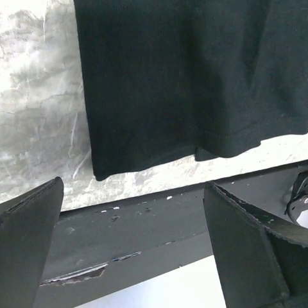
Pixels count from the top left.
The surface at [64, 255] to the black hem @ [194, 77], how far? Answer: approx. 18 centimeters
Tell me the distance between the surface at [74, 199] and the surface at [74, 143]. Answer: approx. 5 centimeters
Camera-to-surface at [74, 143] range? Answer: approx. 17 centimeters
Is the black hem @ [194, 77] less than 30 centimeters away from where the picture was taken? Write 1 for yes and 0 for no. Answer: 1
